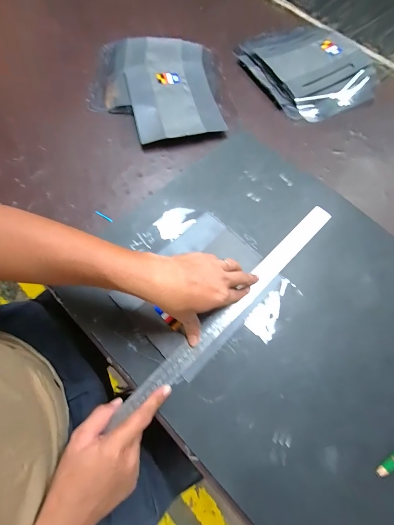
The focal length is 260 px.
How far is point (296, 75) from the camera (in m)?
0.582
